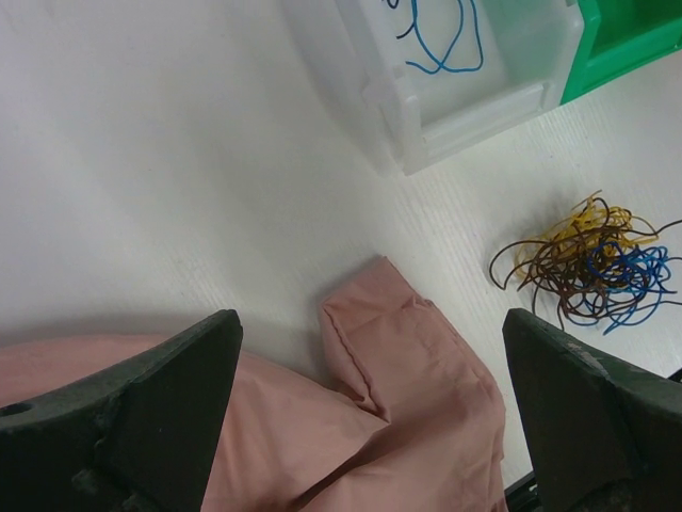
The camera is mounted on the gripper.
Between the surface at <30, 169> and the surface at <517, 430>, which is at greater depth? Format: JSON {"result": "surface at <517, 430>"}
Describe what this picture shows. A gripper's two dark fingers are over a white surface with a crumpled pink cloth, a tangle of yellow, brown and blue strands, and white and green bins at the top.
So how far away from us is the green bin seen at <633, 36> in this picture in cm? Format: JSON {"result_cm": 29.6}
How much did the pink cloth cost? I can't tell the cloth's price from the photo.
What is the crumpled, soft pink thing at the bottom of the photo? A piece of cloth
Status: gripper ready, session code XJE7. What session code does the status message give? XJE7
